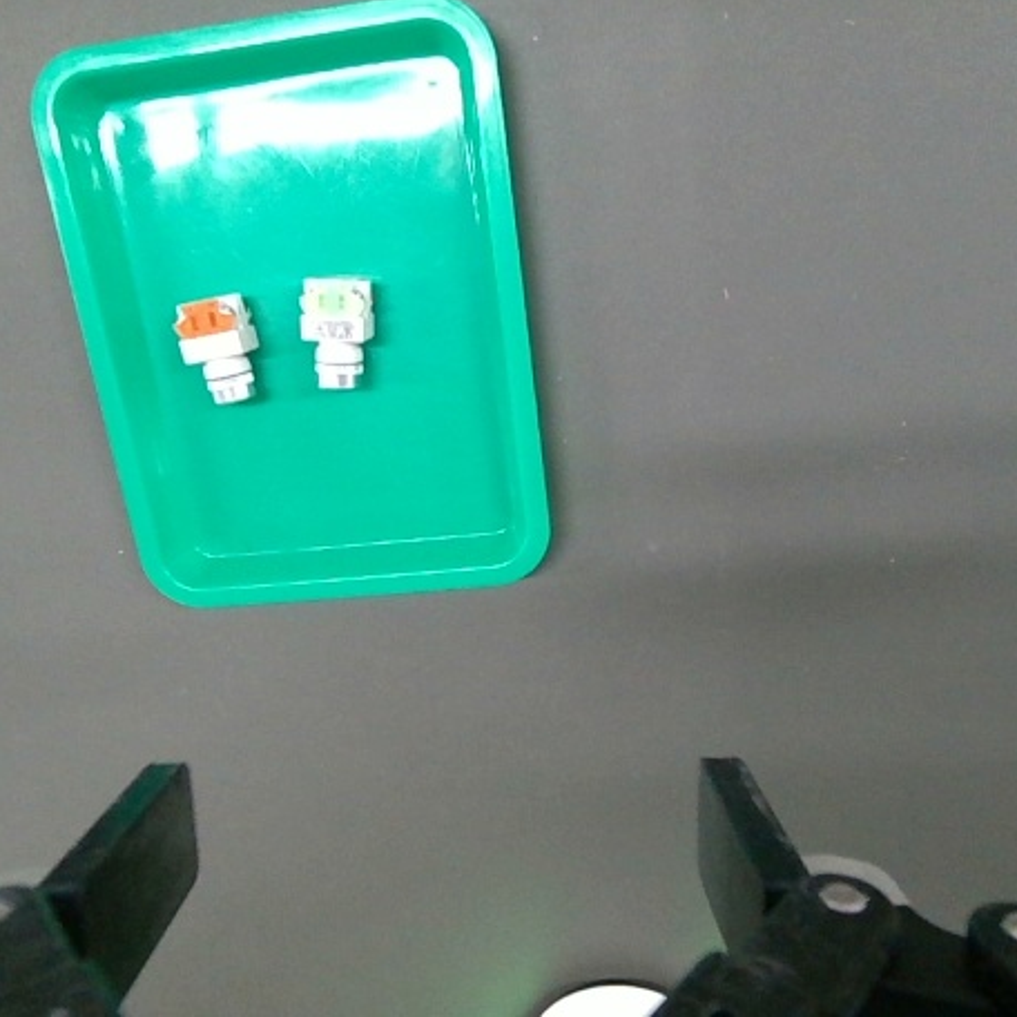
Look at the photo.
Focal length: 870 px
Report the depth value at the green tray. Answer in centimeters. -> 50 centimetres
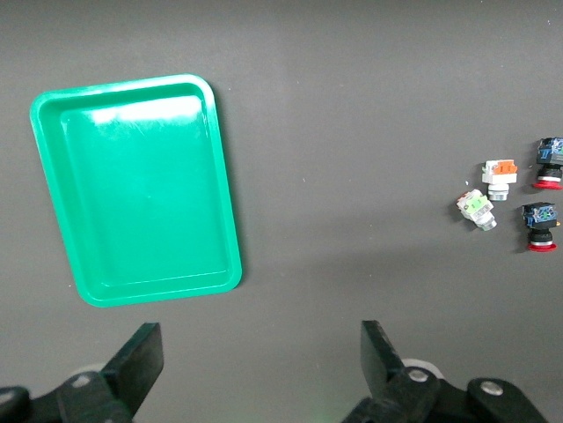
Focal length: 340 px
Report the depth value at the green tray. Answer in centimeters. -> 52 centimetres
